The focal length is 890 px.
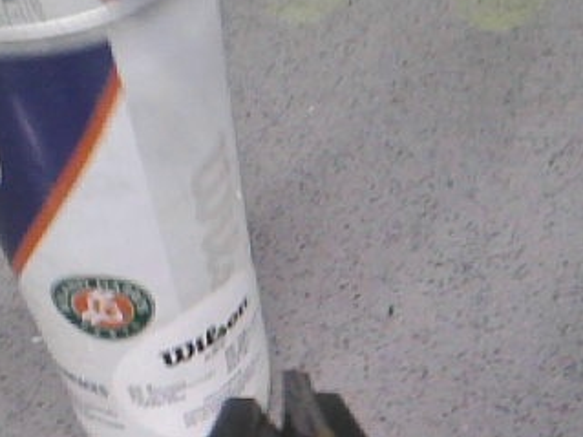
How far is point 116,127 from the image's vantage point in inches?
8.11

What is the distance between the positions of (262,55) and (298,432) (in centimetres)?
43.7

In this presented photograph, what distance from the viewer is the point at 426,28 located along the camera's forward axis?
0.53m

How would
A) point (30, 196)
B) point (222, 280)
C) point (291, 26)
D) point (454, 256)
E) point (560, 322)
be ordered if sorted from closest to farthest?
point (30, 196) → point (222, 280) → point (560, 322) → point (454, 256) → point (291, 26)

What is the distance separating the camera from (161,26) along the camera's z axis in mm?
196

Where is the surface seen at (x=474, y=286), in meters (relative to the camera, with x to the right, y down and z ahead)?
(0.079, 0.029, 0.389)

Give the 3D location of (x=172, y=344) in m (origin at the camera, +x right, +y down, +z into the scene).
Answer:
(-0.036, 0.038, 0.267)

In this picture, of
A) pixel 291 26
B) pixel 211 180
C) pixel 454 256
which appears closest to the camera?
pixel 211 180

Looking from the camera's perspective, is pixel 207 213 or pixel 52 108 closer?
pixel 52 108

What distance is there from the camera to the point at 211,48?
216mm

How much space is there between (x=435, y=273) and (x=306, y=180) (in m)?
0.09

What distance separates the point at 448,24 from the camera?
53.0 centimetres

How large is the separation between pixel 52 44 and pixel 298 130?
0.964ft

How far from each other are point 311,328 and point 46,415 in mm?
116

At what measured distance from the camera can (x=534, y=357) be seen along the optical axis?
0.36 m

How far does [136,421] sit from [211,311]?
0.184ft

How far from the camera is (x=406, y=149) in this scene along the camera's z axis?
0.46 meters

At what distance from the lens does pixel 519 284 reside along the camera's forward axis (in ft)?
1.27

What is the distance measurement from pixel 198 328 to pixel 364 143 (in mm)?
219

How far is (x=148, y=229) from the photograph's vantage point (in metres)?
0.23

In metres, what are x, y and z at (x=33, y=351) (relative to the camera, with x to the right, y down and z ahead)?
(-0.113, 0.058, 0.389)

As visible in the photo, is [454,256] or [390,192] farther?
[390,192]

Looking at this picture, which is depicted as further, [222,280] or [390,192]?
[390,192]
